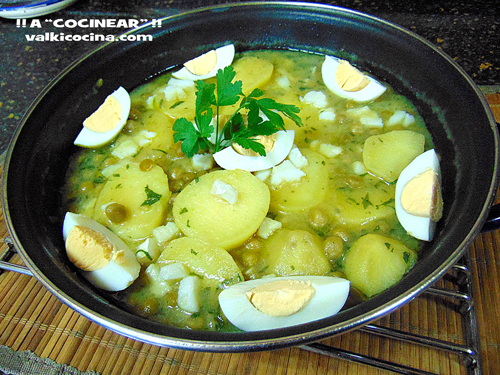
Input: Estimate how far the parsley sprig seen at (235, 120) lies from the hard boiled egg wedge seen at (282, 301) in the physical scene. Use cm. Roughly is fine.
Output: 10
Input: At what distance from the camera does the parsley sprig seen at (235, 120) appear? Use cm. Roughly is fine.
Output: 26
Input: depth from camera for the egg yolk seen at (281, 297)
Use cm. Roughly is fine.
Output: 20
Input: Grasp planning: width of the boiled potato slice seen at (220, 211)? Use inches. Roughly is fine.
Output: 2
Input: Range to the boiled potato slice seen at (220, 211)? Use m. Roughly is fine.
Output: 0.24
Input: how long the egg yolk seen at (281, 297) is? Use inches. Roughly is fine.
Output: 1
